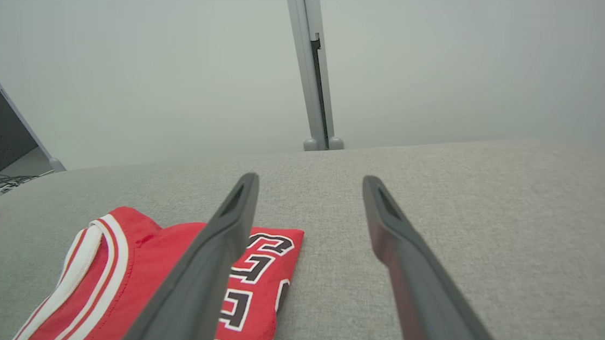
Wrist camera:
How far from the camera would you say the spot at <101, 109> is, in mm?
804 mm.
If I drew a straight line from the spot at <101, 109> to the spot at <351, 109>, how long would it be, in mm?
743 mm.
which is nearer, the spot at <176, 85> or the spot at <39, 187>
The spot at <39, 187>.
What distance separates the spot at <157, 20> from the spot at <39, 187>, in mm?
437 mm.
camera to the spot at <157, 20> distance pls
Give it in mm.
625 mm.
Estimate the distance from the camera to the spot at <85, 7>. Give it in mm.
634 mm.
